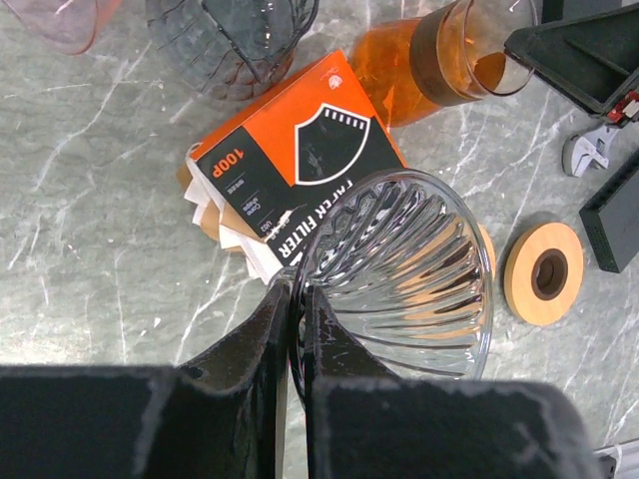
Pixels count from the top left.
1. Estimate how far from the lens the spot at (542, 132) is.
19.5 in
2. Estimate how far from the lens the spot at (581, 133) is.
20.7 in
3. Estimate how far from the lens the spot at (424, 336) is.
7.0 in
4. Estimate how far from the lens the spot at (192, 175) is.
12.3 in
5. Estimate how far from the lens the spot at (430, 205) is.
6.8 in
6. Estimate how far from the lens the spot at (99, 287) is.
12.5 in
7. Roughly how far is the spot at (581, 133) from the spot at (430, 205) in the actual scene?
18.3 in
